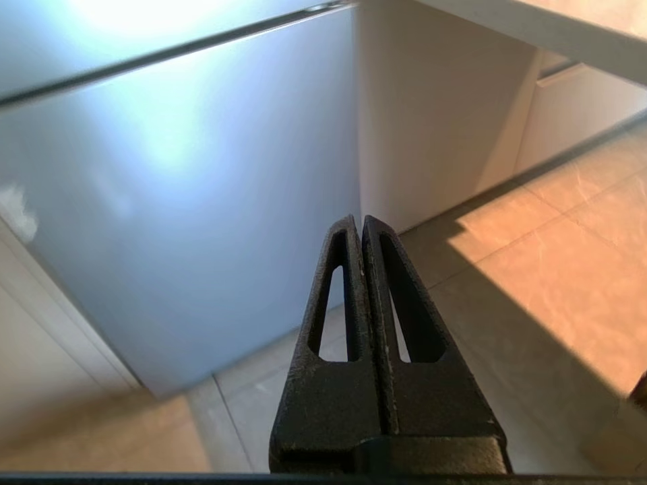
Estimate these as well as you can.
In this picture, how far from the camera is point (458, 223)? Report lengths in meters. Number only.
1.405

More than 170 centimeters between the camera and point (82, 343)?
No

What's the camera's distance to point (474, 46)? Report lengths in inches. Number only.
38.7

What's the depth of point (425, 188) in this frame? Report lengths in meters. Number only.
1.210

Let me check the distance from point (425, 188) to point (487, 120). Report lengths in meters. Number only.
0.241

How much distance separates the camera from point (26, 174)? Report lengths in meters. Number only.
0.597

